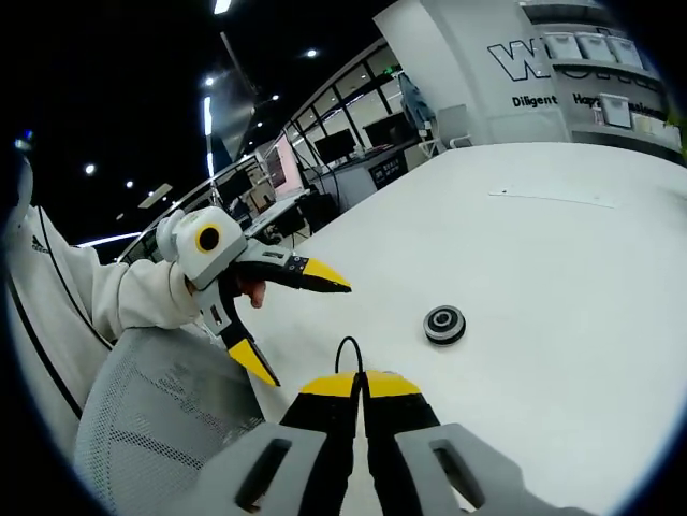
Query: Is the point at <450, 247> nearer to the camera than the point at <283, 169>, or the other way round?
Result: The point at <450, 247>.
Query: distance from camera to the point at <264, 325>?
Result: ~387 millimetres.
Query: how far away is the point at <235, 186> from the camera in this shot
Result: ~3184 millimetres.
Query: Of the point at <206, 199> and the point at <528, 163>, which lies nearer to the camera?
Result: The point at <528, 163>.
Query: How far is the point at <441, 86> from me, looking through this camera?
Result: ~1658 millimetres.
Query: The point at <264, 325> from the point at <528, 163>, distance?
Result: ~792 millimetres.
